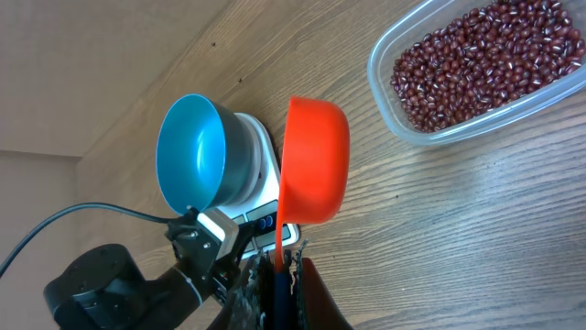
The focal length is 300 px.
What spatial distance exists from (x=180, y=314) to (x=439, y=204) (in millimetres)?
295

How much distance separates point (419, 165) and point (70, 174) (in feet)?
3.517

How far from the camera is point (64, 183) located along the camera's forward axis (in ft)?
3.095

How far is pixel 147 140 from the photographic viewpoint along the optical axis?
690mm

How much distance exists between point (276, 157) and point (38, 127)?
69.6 centimetres

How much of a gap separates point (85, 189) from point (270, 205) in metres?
0.798

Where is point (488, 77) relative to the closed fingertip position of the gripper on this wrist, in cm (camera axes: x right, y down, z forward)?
(16.3, -10.6, 14.8)

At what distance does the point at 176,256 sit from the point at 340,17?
36.4cm

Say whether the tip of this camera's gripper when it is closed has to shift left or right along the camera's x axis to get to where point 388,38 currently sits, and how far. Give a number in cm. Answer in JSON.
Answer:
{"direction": "right", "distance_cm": 8.9}

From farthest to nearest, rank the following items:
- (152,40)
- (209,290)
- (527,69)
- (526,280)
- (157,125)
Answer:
(157,125) → (152,40) → (209,290) → (526,280) → (527,69)

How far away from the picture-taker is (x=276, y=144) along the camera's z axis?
0.439 metres

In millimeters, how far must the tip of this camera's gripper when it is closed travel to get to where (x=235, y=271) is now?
273

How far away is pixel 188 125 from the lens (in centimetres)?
46.0

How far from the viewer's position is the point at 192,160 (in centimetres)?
48.0

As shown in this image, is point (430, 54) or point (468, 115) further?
point (430, 54)

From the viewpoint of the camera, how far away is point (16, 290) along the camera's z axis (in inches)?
31.44

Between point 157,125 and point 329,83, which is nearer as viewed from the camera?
point 329,83

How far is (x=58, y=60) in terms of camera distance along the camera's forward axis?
55.7 centimetres

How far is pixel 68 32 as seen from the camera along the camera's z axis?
1.654 ft

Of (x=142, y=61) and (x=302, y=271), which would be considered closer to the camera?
(x=302, y=271)

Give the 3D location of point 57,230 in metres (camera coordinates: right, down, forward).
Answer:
(-0.716, 0.205, 0.903)

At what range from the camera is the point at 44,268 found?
0.856 m

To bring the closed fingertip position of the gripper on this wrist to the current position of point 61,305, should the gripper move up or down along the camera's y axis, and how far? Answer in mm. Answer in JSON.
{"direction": "down", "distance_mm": 79}

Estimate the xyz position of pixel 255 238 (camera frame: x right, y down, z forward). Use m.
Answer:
(-0.051, 0.110, 0.434)

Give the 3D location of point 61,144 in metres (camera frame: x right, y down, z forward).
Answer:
(-0.658, -0.055, 0.846)

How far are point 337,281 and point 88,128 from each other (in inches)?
31.18

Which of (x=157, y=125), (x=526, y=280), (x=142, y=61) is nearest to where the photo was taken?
(x=526, y=280)
